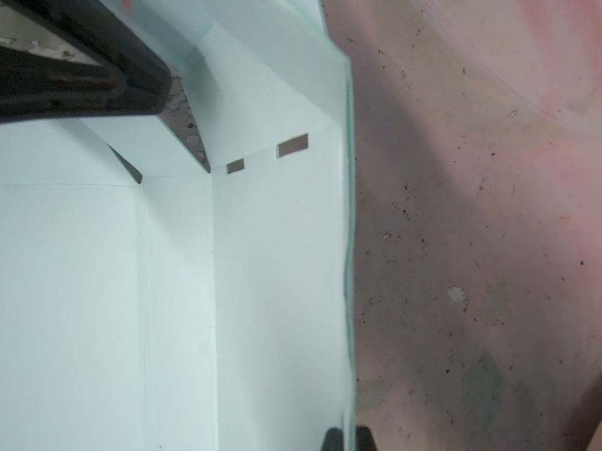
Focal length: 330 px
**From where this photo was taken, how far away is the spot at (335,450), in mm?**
Roughly 79 mm from the viewpoint.

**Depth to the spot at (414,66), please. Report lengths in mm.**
Roughly 242 mm.

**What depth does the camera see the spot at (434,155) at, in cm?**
That's 23.1 cm.

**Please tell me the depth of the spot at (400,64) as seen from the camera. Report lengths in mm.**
Looks like 241 mm.

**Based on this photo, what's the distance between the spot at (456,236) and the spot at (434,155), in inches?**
Best guess: 2.2 in.

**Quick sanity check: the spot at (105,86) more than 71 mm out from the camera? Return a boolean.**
true

